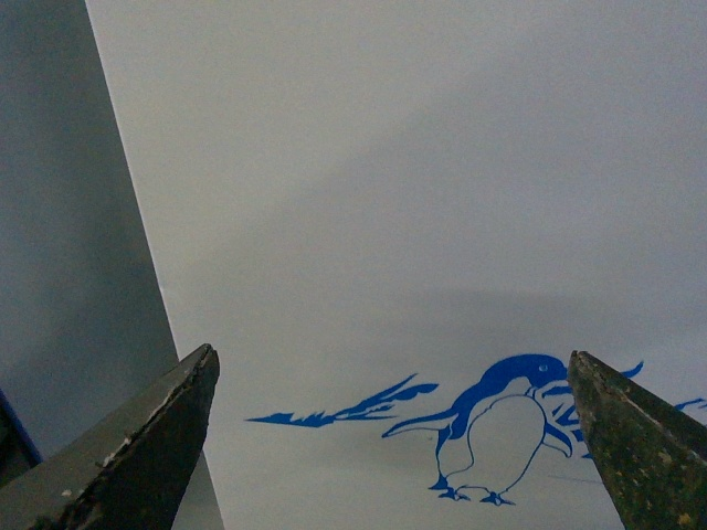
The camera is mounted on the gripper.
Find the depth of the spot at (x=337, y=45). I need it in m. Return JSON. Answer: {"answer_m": 0.161}
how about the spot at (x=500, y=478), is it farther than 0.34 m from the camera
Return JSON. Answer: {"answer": false}
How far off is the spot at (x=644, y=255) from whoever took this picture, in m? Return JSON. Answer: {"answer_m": 0.184}
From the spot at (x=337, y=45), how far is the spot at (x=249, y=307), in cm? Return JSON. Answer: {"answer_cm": 12.8}
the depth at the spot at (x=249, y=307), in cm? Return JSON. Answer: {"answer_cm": 22.3}
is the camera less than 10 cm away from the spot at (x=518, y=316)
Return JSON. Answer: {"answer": false}
